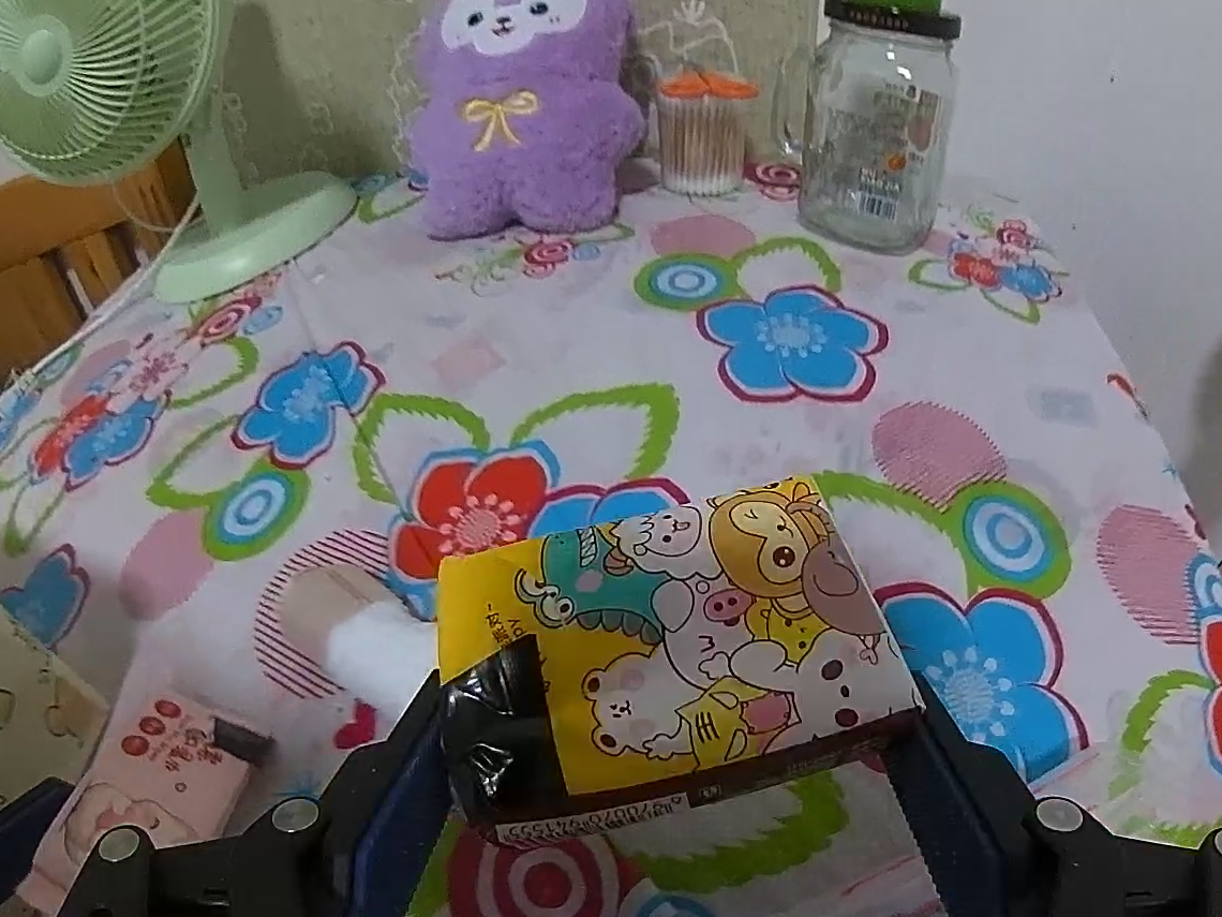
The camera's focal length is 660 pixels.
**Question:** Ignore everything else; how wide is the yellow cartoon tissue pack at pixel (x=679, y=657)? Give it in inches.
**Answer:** About 1.9 in, judging by the image.

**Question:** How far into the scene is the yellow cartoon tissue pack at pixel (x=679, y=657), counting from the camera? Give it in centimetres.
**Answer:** Roughly 10.0 cm from the viewpoint.

